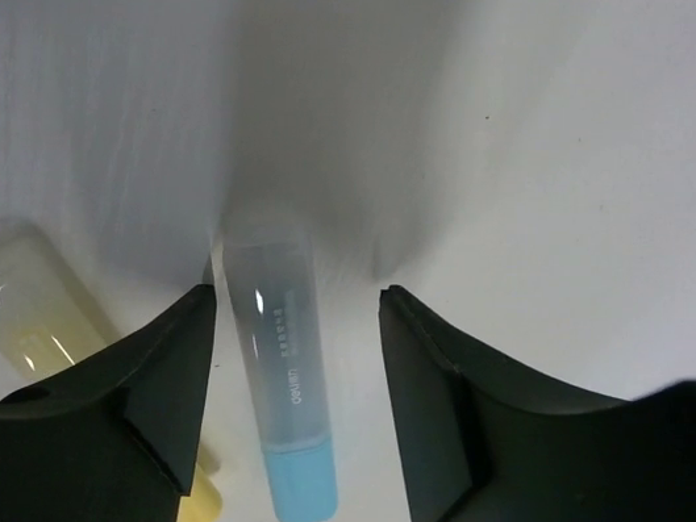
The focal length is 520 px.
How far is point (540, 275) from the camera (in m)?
0.168
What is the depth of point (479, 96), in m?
0.135
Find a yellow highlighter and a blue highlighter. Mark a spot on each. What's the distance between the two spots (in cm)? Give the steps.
Yellow highlighter: at (16, 288), depth: about 14.1 cm
Blue highlighter: at (267, 264), depth: about 15.0 cm
Difference in the image plane: about 6.9 cm
Depth difference = 15.0 - 14.1 = 0.9 cm
Straight-line distance = sqrt(difference in the image plane^2 + depth difference^2) = sqrt(6.9^2 + 0.9^2) = 7.0 cm
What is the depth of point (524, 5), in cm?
12.6
